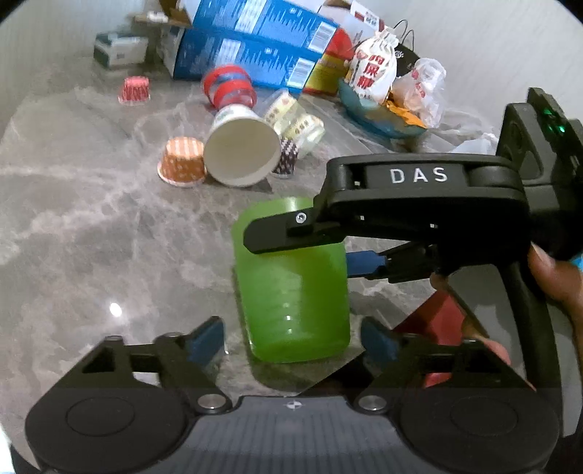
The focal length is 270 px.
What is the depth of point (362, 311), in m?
0.220
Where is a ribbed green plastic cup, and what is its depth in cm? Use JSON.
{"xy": [294, 293], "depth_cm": 12.9}
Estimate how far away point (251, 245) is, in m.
0.130
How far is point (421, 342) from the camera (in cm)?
9.3
